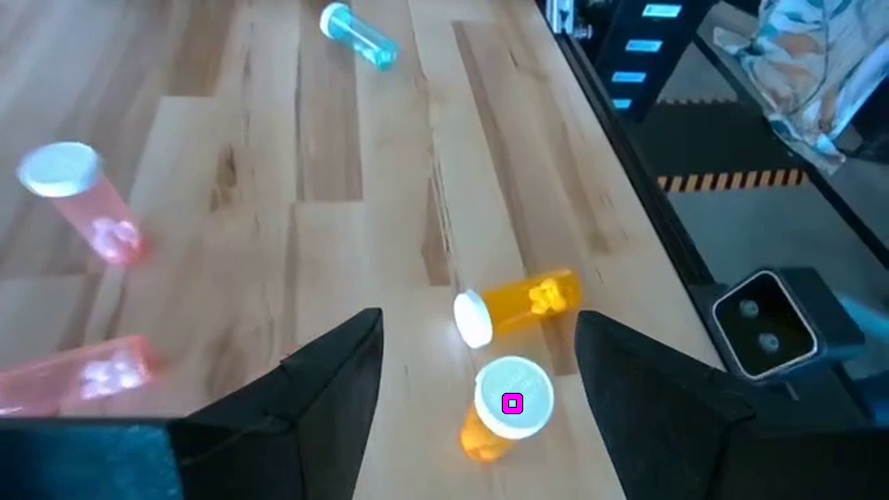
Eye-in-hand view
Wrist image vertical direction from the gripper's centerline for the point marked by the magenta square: down
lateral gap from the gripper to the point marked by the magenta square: right 1.2 cm
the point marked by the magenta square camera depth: 15.1 cm
